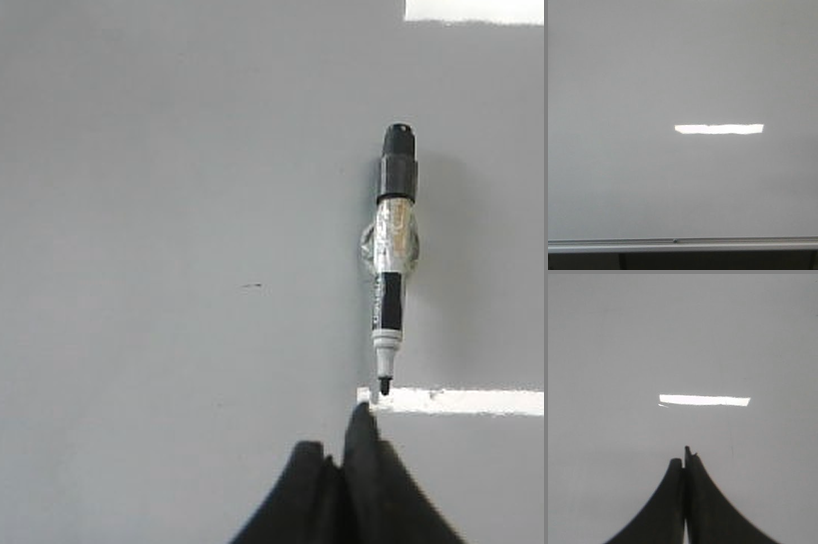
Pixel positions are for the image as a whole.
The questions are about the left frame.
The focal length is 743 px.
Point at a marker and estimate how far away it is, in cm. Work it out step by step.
Pixel: (391, 251)
Edge pixels: (390, 126), (390, 392)
Apparent size = 392 - 126 = 266 px
True size ~ 13.2 cm
Distance from the camera = focal length * true size / apparent size = 743 * 13.2 / 266 = 36.9 cm
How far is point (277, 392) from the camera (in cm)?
36.7
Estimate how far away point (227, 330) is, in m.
0.372
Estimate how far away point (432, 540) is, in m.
0.089
